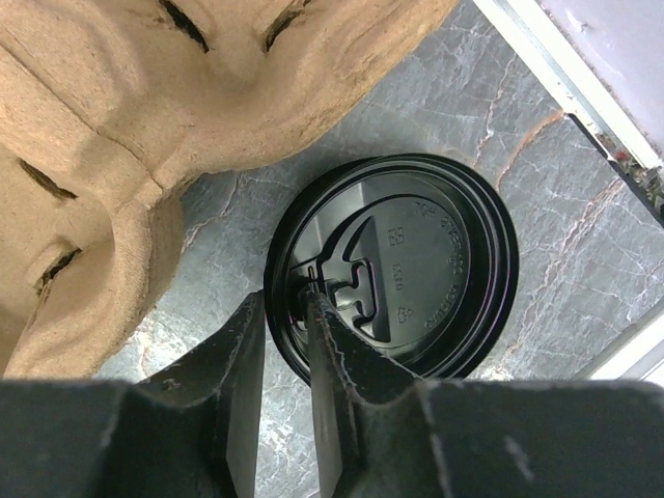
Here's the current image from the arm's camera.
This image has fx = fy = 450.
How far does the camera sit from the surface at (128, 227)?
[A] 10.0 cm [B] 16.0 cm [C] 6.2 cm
A
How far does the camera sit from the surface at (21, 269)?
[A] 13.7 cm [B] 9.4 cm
A
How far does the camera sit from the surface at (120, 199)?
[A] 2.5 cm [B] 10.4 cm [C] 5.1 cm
B
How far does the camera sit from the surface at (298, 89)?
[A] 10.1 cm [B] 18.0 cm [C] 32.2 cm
A
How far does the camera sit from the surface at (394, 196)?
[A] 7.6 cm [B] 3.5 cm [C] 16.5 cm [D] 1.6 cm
C
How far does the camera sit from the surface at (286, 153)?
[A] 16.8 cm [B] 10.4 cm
B
